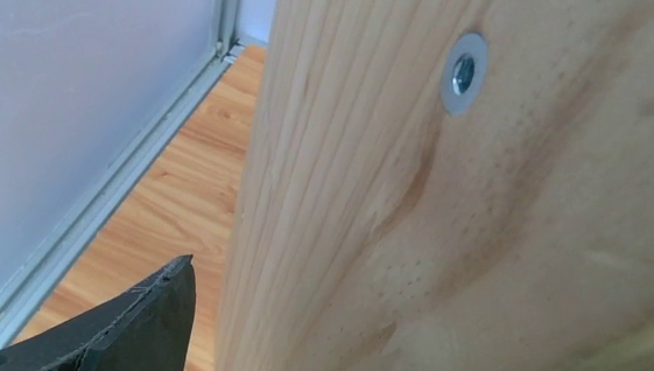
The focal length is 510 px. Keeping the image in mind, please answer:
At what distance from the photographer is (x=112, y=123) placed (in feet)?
1.813

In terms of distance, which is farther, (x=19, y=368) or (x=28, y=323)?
(x=28, y=323)

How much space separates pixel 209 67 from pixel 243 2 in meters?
0.109

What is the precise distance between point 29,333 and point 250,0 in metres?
0.515

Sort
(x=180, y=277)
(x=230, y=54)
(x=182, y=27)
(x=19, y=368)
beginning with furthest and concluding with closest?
(x=230, y=54)
(x=182, y=27)
(x=180, y=277)
(x=19, y=368)

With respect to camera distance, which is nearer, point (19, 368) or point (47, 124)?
point (19, 368)

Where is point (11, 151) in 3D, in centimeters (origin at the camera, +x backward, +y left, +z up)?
(-40.7, 26.2, 2.9)

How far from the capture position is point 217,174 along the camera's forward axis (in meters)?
0.574

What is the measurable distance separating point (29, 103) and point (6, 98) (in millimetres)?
30

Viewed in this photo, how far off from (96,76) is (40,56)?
8.9cm

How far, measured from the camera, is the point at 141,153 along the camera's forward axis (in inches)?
22.64

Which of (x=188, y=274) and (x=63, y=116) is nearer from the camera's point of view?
(x=188, y=274)

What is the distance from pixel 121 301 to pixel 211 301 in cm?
39.1

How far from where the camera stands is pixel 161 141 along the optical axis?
0.592 m

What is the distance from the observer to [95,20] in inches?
17.83

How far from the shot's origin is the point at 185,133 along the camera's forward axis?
1.967 ft

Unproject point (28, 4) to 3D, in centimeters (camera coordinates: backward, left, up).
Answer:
(-36.8, 22.1, 13.4)

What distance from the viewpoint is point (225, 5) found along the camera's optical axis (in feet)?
2.355

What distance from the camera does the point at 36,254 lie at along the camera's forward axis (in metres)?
0.493

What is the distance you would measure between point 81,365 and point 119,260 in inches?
17.43

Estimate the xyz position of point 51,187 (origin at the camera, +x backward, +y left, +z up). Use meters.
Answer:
(-0.483, 0.270, -0.002)

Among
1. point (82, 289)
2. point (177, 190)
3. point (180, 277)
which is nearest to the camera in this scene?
point (180, 277)

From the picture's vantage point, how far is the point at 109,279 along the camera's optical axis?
0.465 metres
